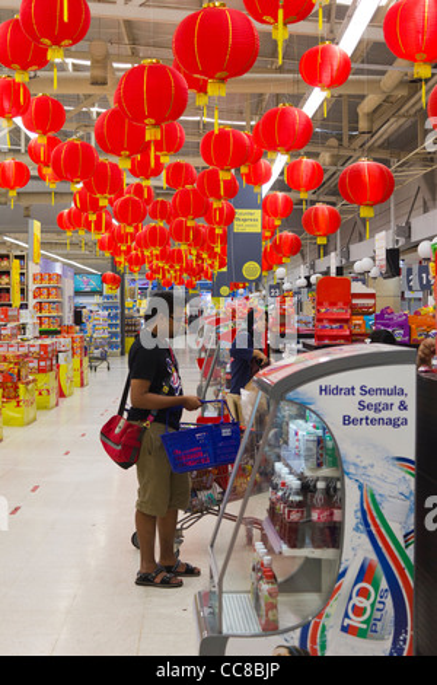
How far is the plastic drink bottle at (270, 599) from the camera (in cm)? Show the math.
Edges: (268, 567), (269, 632)
Real size: about 24.0 cm
Size in the image = sqrt((269 - 268)^2 + (632 - 567)^2) = 65 px
Focal length: about 710 px
Distance = focal length * real size / size in the image = 710 * 24.0 / 65 = 262.2 cm
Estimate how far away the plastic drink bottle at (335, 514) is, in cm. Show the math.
Edges: (334, 479), (334, 548)
Real size: about 25.2 cm
Size in the image = 548 - 479 = 69 px
Distance = focal length * real size / size in the image = 710 * 25.2 / 69 = 259.3 cm
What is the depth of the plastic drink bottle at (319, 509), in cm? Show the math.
Edges: (320, 479), (320, 548)
Real size: about 26.0 cm
Size in the image = 548 - 479 = 69 px
Distance = focal length * real size / size in the image = 710 * 26.0 / 69 = 267.5 cm
